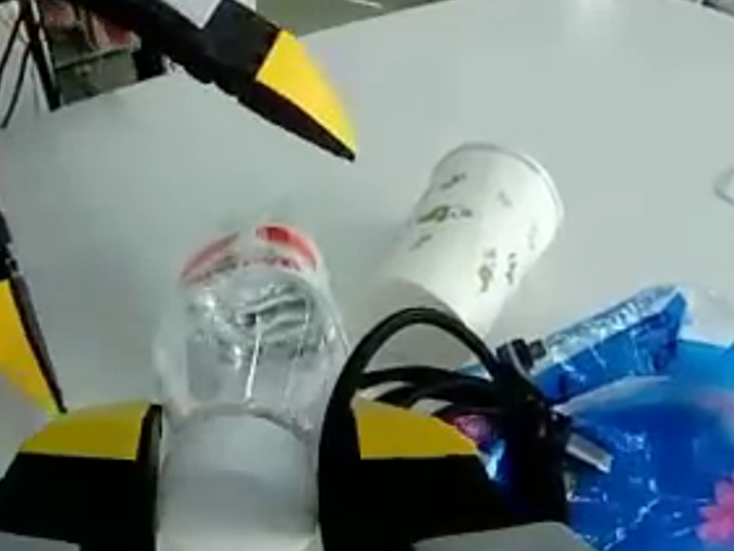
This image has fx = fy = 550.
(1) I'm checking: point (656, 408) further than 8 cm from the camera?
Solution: yes
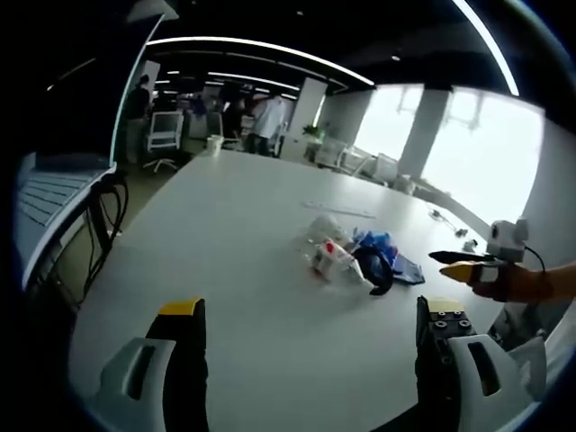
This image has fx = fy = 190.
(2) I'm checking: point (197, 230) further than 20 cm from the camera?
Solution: yes
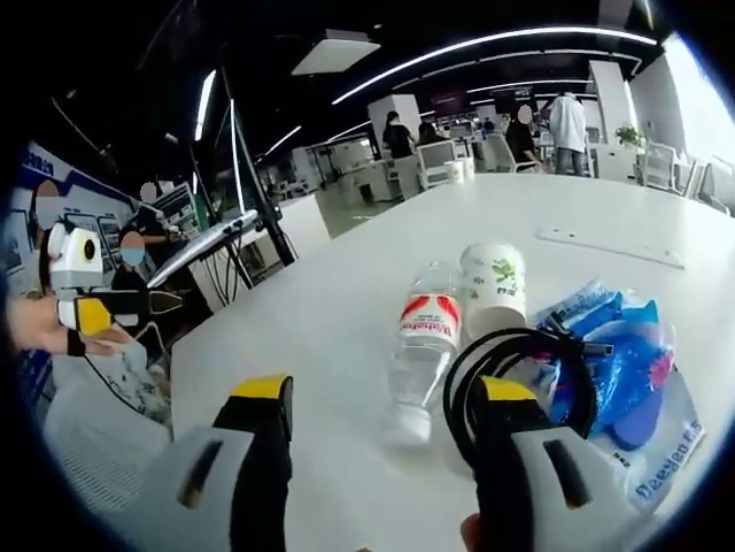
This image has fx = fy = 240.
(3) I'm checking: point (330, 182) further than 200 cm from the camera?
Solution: yes
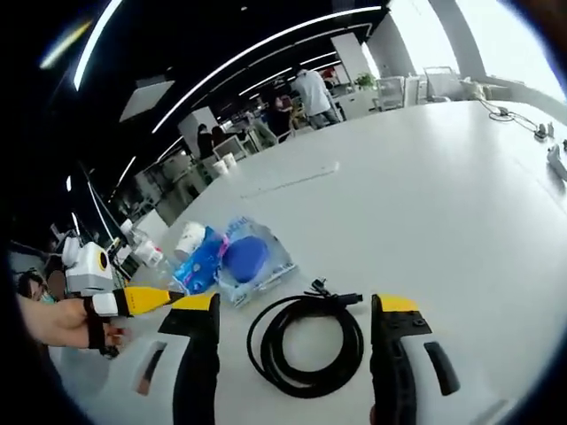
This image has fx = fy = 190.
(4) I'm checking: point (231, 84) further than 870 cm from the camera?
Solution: no
